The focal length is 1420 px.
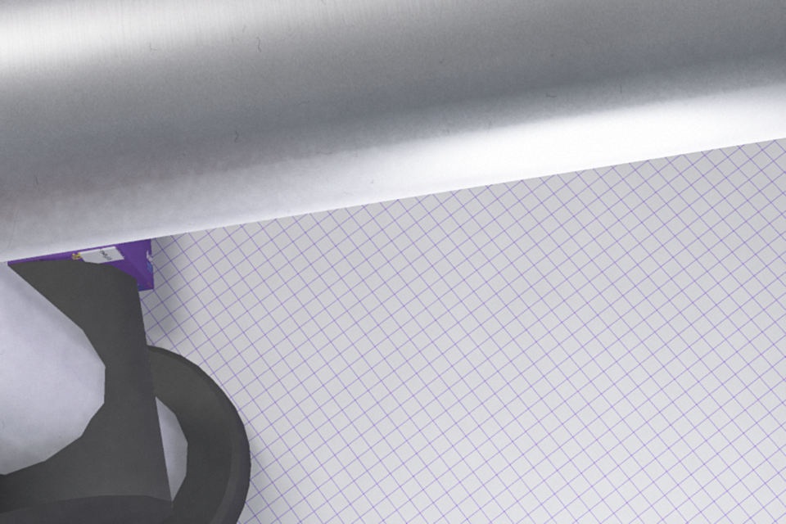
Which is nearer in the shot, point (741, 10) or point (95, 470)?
point (741, 10)

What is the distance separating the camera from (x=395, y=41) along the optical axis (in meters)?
0.379

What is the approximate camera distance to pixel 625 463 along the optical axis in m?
0.783

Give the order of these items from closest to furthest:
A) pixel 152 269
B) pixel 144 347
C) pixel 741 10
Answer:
pixel 741 10, pixel 144 347, pixel 152 269

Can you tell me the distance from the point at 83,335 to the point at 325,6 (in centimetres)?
30.8

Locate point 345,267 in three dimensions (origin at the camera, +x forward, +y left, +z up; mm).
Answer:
(843, 28, -3)

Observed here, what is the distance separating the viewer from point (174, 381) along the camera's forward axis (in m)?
0.794

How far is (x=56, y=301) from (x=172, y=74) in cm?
29.8

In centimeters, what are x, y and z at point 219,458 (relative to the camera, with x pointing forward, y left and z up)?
(77.6, 9.5, -10.7)

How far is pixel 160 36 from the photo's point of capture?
37.7 centimetres

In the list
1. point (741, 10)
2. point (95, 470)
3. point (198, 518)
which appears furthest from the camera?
point (198, 518)

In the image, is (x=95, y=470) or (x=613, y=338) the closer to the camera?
(x=95, y=470)

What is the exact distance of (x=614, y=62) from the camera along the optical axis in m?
0.384

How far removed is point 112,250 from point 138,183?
1.355 ft

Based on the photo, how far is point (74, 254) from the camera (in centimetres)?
78.7

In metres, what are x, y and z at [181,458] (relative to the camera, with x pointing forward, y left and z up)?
(0.767, 0.114, -0.106)

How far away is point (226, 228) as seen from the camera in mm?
861

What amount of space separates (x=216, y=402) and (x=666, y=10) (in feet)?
1.517

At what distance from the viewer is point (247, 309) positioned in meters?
0.841

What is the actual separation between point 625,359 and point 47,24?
1.621ft

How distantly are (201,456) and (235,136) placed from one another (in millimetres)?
425

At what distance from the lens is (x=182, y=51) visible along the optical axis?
0.375 meters
